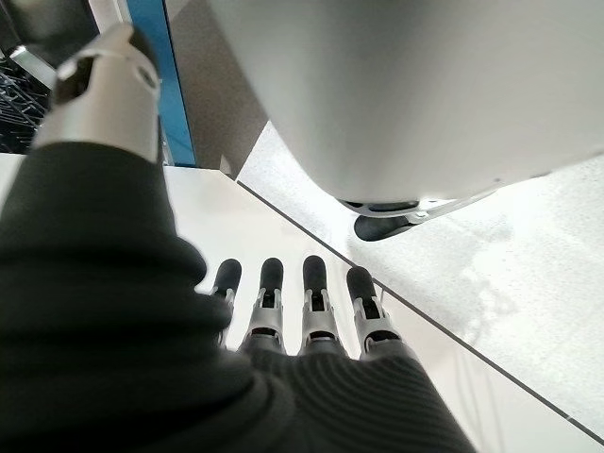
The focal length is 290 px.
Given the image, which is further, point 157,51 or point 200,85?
point 200,85

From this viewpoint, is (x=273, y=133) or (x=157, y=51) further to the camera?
(x=273, y=133)

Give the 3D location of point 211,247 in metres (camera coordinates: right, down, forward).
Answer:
(-0.076, 0.041, 0.314)

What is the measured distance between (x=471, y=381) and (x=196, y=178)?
0.466 meters

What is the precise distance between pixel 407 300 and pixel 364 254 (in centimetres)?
11.6

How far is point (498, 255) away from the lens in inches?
20.98

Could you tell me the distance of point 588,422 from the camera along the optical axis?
51.1 cm

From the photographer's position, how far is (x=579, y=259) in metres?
0.501

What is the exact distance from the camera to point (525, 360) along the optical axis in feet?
1.750

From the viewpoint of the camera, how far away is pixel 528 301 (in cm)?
52.6

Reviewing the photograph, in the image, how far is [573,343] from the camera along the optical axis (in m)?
0.512

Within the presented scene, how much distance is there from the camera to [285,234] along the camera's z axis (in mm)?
460

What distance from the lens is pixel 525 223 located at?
0.519 m

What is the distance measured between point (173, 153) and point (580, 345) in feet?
2.438

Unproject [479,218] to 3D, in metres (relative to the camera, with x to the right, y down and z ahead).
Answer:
(0.350, 0.016, 0.537)

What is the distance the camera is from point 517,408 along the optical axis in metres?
0.388

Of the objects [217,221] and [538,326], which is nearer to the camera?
[217,221]

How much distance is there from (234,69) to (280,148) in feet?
0.631

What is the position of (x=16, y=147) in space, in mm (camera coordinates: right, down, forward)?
(-461, -107, 520)

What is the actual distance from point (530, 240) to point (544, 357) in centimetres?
20.6

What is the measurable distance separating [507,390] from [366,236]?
0.285 metres
